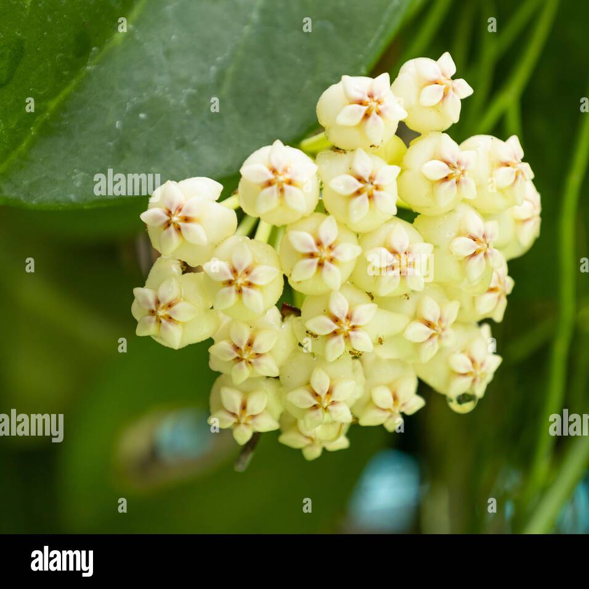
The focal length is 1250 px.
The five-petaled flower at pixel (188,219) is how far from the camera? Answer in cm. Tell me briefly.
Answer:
20.2 cm, roughly.
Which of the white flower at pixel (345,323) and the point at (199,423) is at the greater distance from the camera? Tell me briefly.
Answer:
Farther: the point at (199,423)
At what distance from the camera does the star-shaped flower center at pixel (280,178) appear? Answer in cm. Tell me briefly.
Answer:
Looks like 20.0 cm.
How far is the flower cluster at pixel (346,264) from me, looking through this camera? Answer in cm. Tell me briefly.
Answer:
Its depth is about 20.3 cm.
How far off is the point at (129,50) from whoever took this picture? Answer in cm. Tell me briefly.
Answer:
Close to 21.7 cm.
